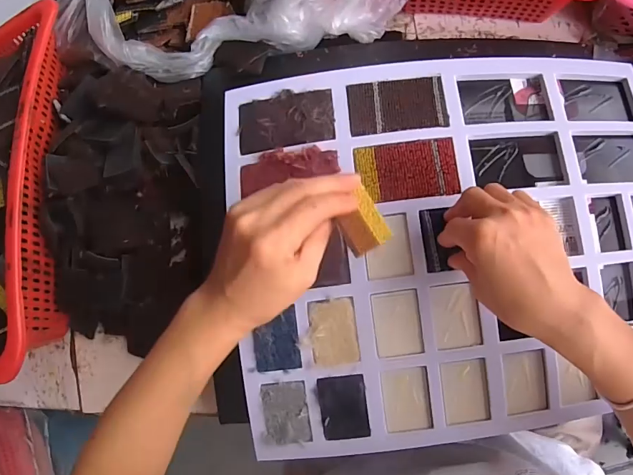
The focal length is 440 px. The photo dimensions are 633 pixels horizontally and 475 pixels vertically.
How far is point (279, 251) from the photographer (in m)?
0.264

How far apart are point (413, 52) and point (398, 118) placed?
89mm

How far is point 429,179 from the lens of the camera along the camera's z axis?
0.362 metres

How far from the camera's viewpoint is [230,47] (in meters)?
0.426

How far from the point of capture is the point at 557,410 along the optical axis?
1.003 feet

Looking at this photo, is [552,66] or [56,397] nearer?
[552,66]

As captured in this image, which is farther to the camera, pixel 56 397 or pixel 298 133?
pixel 56 397

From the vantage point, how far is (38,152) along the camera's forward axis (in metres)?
0.418

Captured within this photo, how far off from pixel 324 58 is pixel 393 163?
0.462 ft

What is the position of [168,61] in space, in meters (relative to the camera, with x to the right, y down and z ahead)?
(-0.157, -0.185, 0.413)

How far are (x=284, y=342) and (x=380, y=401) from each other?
0.305ft

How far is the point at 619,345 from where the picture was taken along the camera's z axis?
22.5cm

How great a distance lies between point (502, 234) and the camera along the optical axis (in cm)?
26.0

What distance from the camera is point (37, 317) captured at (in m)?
0.380

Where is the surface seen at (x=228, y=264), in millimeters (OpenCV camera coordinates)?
(-57, 17, 282)

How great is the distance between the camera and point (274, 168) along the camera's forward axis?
0.382 m

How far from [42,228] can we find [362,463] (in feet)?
1.458

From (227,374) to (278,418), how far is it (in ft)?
0.196

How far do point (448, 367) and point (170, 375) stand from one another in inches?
8.54

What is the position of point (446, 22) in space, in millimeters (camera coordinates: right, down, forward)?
(142, -260, 460)
